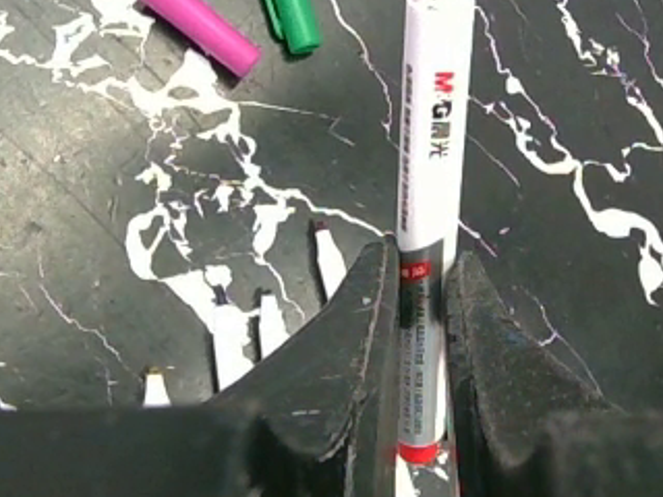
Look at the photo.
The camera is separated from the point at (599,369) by 31.0 centimeters.
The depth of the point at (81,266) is 25.1 centimeters.
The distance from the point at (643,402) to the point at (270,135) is 17.9 centimeters.
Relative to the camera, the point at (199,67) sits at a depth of 26.7 centimeters.
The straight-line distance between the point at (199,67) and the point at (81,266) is 7.2 centimeters.
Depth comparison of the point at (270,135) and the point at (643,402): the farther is the point at (643,402).
